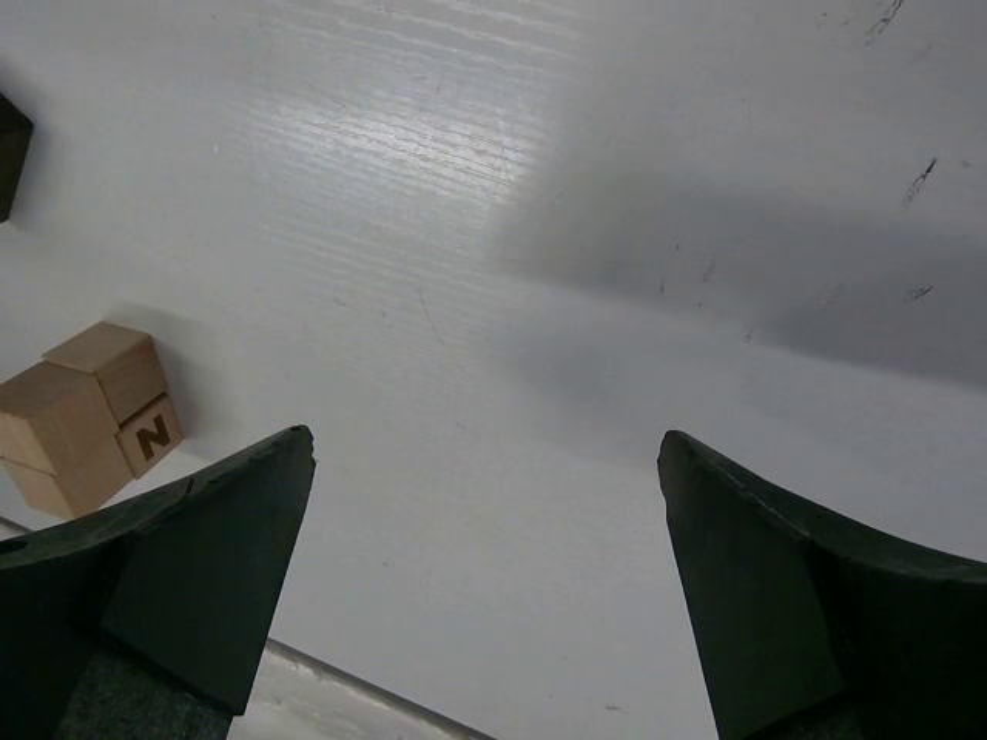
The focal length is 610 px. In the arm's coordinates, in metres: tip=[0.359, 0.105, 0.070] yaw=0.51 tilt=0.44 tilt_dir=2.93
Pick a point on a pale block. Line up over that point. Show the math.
Pale block: at (114, 353)
Spot straight below the gripper: (549, 330)
Error right in the picture ≈ -0.183 m
Error up in the picture ≈ -0.035 m
Picture right, in the arm's axes = (cos(yaw), sin(yaw)) = (cos(0.51), sin(0.51)) = (0.873, 0.488)
Picture up, in the arm's axes = (-sin(yaw), cos(yaw)) = (-0.488, 0.873)
Move = error right × picture right + error up × picture up = -0.183 × (0.873, 0.488) + (-0.035) × (-0.488, 0.873) = (-0.143, -0.120) m
Goal = tip + move = (0.359, 0.105) + (-0.143, -0.120) = (0.216, -0.015) m
Distance to move = √((-0.143)² + (-0.120)²) = 0.187 m
Lined up before the move (within 0.02 m)? 0.187 ≥ 0.02, so no
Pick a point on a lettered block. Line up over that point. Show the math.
Lettered block: at (151, 432)
Spot straight below the gripper: (549, 330)
Error right in the picture ≈ -0.184 m
Error up in the picture ≈ -0.081 m
Picture right, in the arm's axes = (cos(yaw), sin(yaw)) = (cos(0.51), sin(0.51)) = (0.873, 0.488)
Picture up, in the arm's axes = (-sin(yaw), cos(yaw)) = (-0.488, 0.873)
Move = error right × picture right + error up × picture up = -0.184 × (0.873, 0.488) + (-0.081) × (-0.488, 0.873) = (-0.121, -0.161) m
Goal = tip + move = (0.359, 0.105) + (-0.121, -0.161) = (0.238, -0.056) m
Distance to move = √((-0.121)² + (-0.161)²) = 0.201 m
Lined up before the move (within 0.02 m)? 0.201 ≥ 0.02, so no
